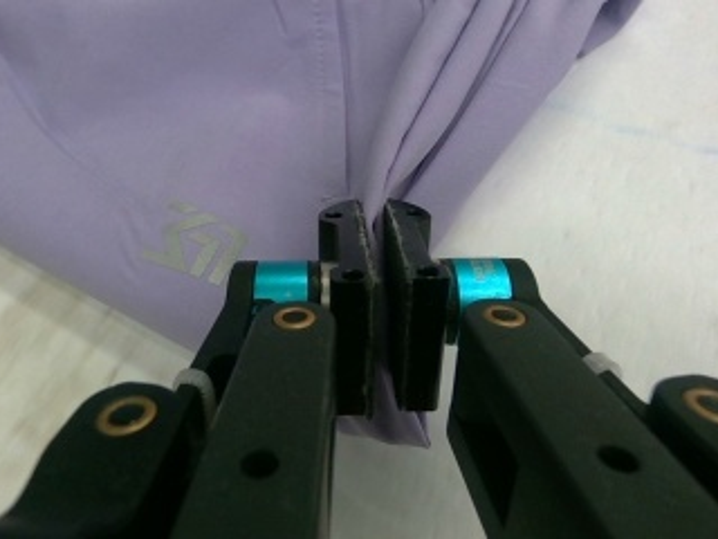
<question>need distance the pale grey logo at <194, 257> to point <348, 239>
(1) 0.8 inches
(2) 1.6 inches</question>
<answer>2</answer>
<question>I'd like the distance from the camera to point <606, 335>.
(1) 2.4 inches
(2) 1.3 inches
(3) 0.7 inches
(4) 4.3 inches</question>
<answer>4</answer>
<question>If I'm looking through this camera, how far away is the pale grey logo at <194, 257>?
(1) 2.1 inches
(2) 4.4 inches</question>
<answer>2</answer>
